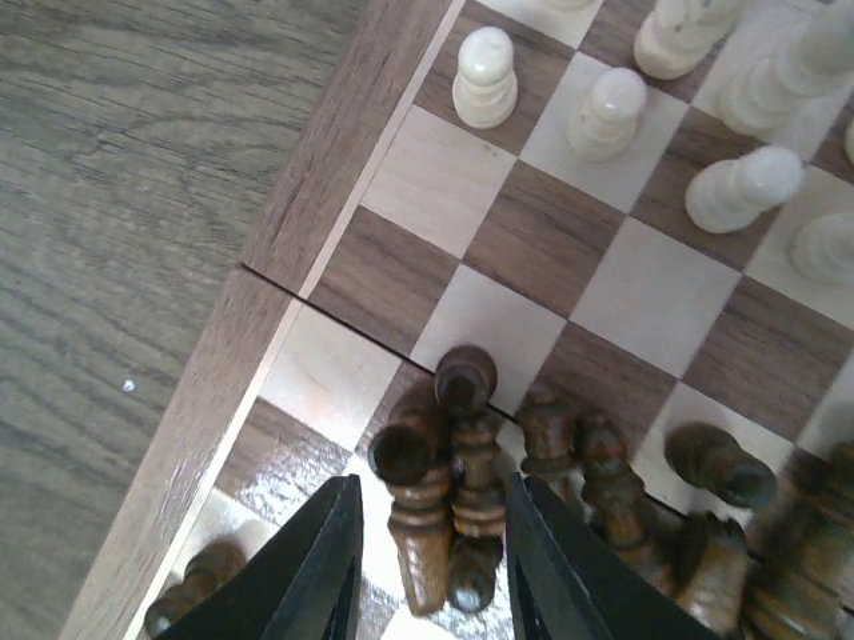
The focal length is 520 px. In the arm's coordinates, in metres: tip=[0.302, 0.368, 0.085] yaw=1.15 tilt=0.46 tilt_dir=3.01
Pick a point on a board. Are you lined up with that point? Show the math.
Board: at (419, 234)
Going straight down, the gripper lands at: (449, 465)
Error right in the picture ≈ -0.009 m
Error up in the picture ≈ 0.057 m
Picture right, in the arm's axes = (cos(yaw), sin(yaw)) = (cos(1.15), sin(1.15)) = (0.408, 0.913)
Picture up, in the arm's axes = (-sin(yaw), cos(yaw)) = (-0.913, 0.408)
Move = error right * picture right + error up * picture up = -0.009 * (0.408, 0.913) + 0.057 * (-0.913, 0.408) = (-0.056, 0.015) m
Goal = tip + move = (0.302, 0.368) + (-0.056, 0.015) = (0.246, 0.383) m
Distance to move = sqrt((-0.056)^2 + 0.015^2) = 0.058 m
Lined up (within 0.02 m)? 0.058 >= 0.02, so no
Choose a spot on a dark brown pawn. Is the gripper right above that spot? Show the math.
Dark brown pawn: at (703, 454)
Going straight down, the gripper lands at: (449, 465)
Error right in the picture ≈ 0.057 m
Error up in the picture ≈ 0.006 m
Picture right, in the arm's axes = (cos(yaw), sin(yaw)) = (cos(1.15), sin(1.15)) = (0.408, 0.913)
Picture up, in the arm's axes = (-sin(yaw), cos(yaw)) = (-0.913, 0.408)
Move = error right * picture right + error up * picture up = 0.057 * (0.408, 0.913) + 0.006 * (-0.913, 0.408) = (0.018, 0.054) m
Goal = tip + move = (0.302, 0.368) + (0.018, 0.054) = (0.320, 0.422) m
Distance to move = sqrt(0.018^2 + 0.054^2) = 0.057 m
Lined up (within 0.02 m)? 0.057 >= 0.02, so no
